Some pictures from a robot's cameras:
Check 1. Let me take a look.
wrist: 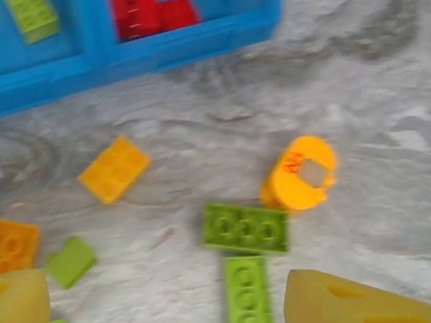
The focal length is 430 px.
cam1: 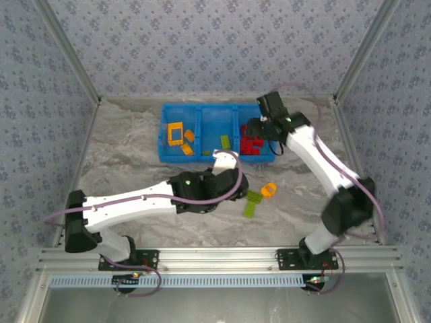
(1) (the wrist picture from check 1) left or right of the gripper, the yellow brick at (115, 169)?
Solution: left
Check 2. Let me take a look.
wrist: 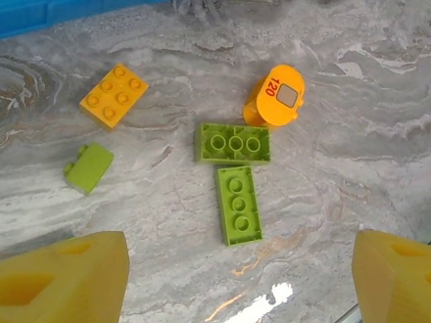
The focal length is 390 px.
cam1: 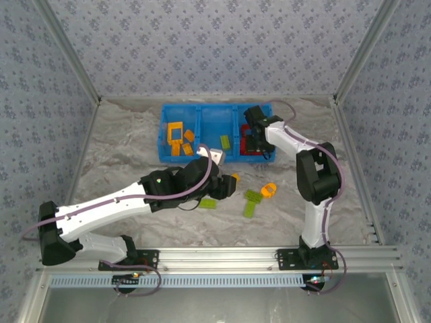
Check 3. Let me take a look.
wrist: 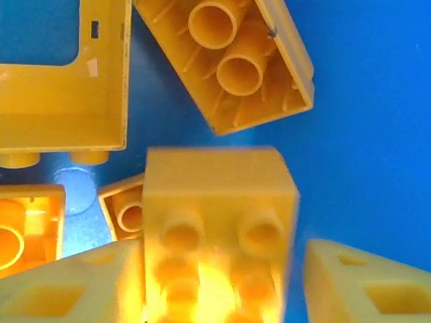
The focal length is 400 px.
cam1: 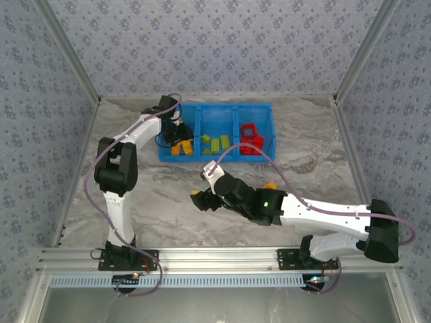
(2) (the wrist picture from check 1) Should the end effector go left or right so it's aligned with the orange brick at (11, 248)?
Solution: left
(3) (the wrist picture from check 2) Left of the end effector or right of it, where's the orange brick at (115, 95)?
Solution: left
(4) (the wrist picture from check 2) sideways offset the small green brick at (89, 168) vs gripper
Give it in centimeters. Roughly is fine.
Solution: 11 left
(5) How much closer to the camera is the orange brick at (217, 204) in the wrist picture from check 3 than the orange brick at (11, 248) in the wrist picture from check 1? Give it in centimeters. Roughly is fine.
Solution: 22
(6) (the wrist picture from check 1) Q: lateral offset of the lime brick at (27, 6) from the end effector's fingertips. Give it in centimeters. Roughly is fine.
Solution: 12 left
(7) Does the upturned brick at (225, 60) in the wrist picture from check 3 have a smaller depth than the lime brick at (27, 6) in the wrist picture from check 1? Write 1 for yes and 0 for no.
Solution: 1
